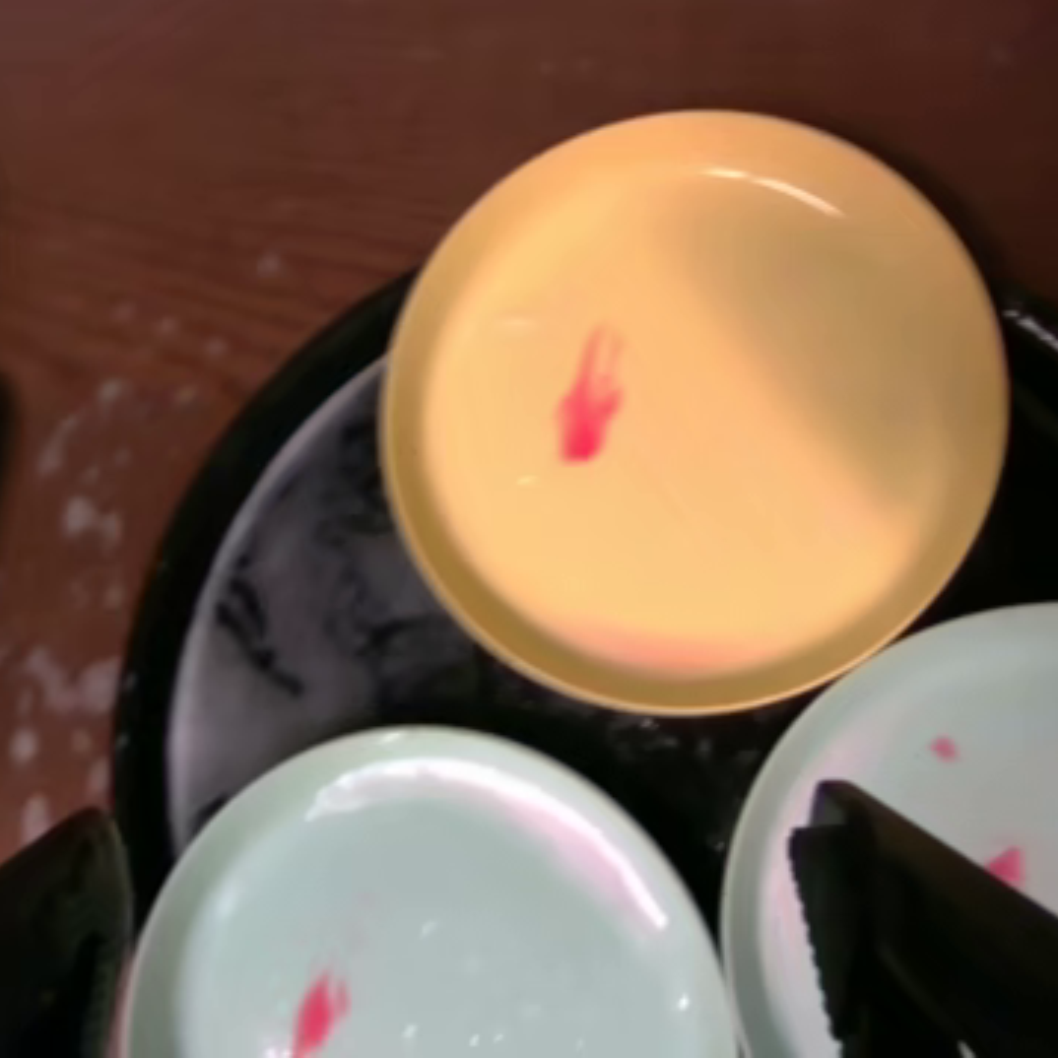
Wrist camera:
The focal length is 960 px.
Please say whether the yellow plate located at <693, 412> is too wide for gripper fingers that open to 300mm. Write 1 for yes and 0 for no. 0
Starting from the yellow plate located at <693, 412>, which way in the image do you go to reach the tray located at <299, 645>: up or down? down
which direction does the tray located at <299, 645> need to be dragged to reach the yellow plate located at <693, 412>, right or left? right
